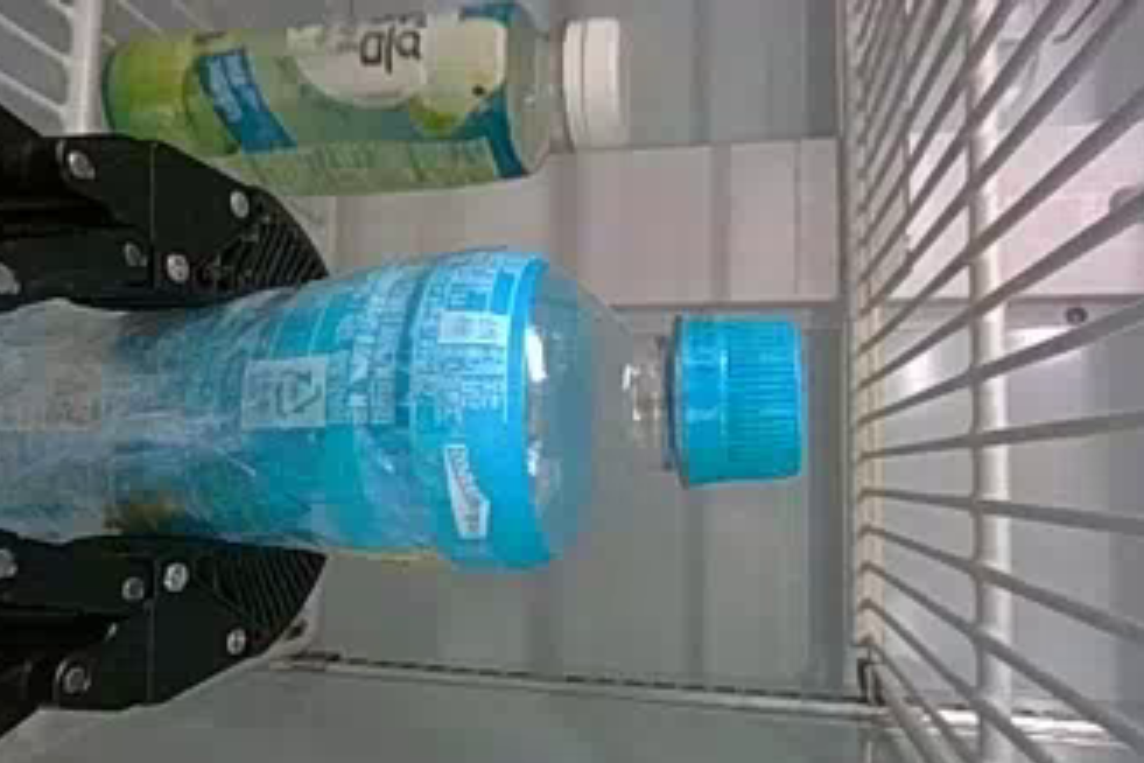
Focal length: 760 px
[request] The bright blue cap width in cm? Roughly is fine.
[reply] 2
[request] Do you think the blue bottle at (386, 411) or the white-capped green bottle at (397, 103) is closer to the camera?
[reply] blue bottle
